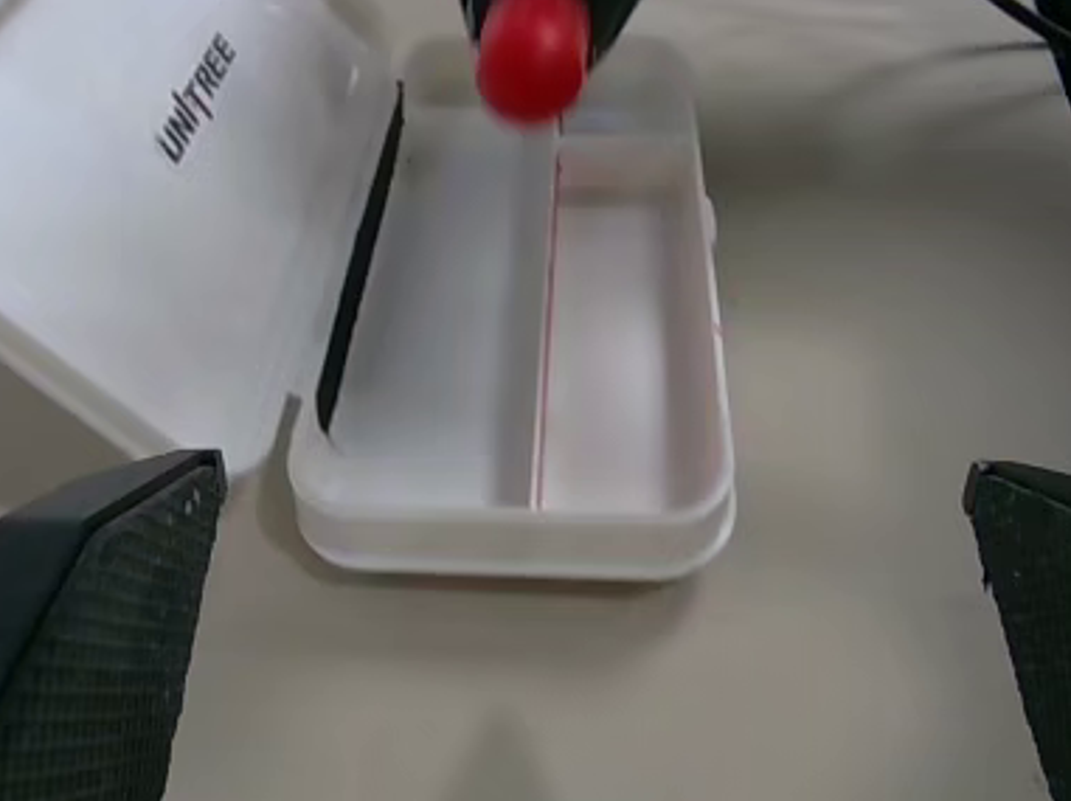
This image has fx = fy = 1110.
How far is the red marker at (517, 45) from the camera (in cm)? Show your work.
True size ~ 2.0 cm
Edge pixels: (479, 42), (585, 53)
Apparent size = sqrt((585 - 479)**2 + (53 - 42)**2) = 107 px
Depth = focal length * true size / apparent size = 1110 * 2.0 / 107 = 20.7 cm
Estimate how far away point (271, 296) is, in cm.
24.3
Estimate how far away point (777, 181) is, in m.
0.30
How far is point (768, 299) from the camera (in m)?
0.27
